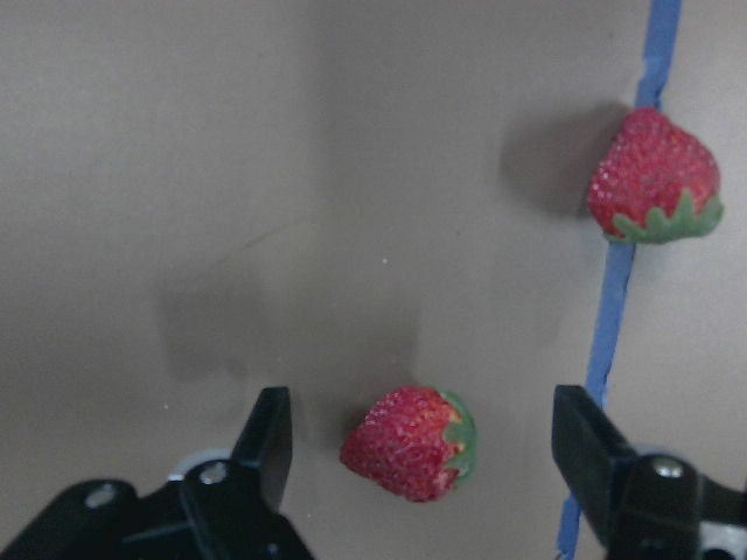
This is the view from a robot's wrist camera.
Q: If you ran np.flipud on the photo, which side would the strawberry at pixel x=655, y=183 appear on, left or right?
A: right
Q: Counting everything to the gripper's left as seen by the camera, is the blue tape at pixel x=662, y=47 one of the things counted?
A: no
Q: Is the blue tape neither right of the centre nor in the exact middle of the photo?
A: no
